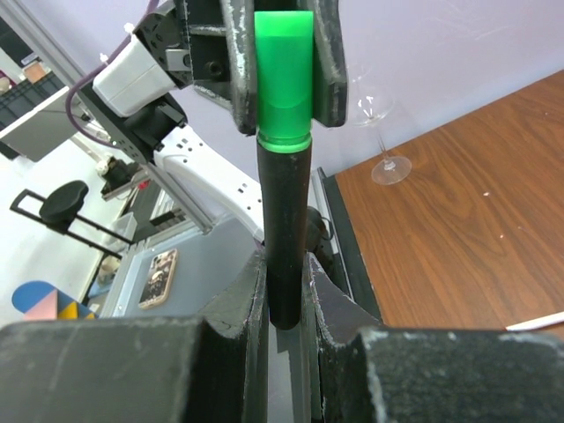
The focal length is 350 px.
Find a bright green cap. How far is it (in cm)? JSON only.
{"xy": [283, 33], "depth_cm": 7.9}
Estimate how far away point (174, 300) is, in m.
0.72
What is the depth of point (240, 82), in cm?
8.1
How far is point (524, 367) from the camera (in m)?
0.03
